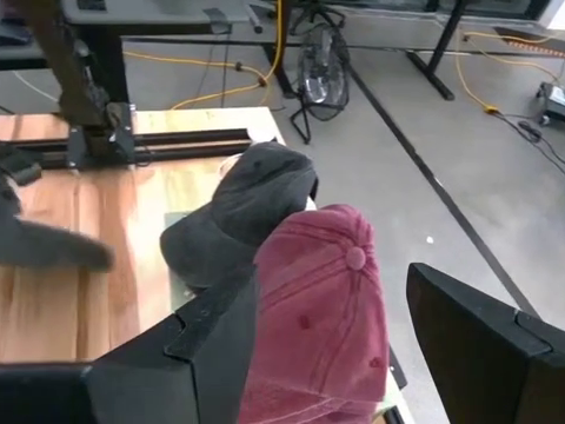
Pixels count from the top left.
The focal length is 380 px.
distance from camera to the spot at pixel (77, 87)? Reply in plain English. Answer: From the look of it, the spot at pixel (77, 87) is 64.4 centimeters from the camera.
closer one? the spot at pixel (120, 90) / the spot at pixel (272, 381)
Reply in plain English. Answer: Depth-wise, of the spot at pixel (120, 90) and the spot at pixel (272, 381), the nearer is the spot at pixel (272, 381).
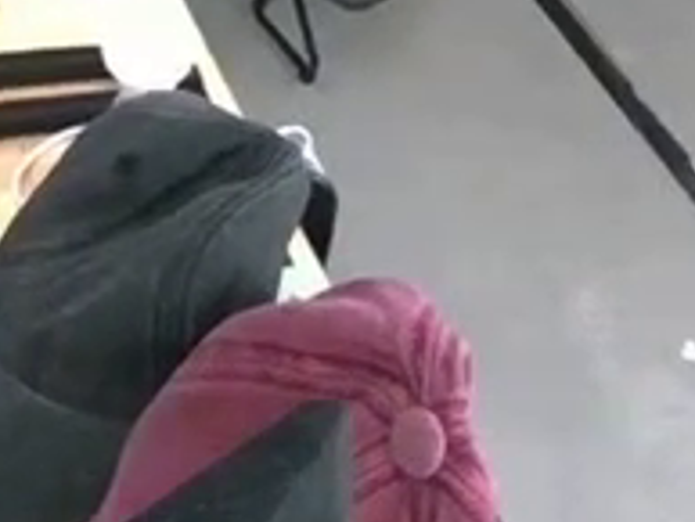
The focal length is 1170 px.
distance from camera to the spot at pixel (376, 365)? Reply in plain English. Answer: From the look of it, the spot at pixel (376, 365) is 30.5 centimeters from the camera.
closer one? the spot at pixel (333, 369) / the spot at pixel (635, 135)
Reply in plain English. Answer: Depth-wise, of the spot at pixel (333, 369) and the spot at pixel (635, 135), the nearer is the spot at pixel (333, 369).
